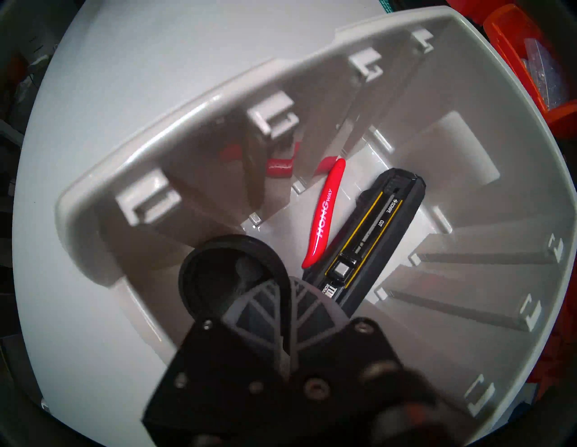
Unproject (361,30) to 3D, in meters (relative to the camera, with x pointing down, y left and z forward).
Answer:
(-0.073, -0.029, 0.071)

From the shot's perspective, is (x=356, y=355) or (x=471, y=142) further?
(x=471, y=142)

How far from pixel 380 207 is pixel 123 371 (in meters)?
0.239

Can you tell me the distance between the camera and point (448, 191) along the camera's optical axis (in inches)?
6.57

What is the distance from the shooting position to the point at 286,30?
213 millimetres

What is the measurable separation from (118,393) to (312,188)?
0.236m

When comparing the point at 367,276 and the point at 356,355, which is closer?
the point at 356,355

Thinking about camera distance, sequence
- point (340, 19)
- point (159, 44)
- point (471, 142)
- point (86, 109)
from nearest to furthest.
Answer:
point (471, 142), point (86, 109), point (159, 44), point (340, 19)

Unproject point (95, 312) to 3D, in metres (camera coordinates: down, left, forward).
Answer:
(0.072, 0.150, 0.148)

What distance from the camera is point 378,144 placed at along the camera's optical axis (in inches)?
7.79

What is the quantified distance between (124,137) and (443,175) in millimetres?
271

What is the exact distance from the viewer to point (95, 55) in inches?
7.18

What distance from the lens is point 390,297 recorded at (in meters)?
0.175

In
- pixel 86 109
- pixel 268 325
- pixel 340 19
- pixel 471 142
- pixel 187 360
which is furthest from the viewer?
pixel 340 19

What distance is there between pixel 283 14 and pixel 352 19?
8.7cm

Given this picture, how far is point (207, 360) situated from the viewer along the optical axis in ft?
0.199

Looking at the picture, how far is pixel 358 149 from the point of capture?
7.57 inches

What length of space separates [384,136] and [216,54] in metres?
0.183

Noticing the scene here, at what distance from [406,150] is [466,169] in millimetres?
52

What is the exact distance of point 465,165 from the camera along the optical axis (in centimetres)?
14.4

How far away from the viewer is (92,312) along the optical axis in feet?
0.483

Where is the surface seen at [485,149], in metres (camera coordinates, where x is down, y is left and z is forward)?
(-0.049, -0.137, 0.126)
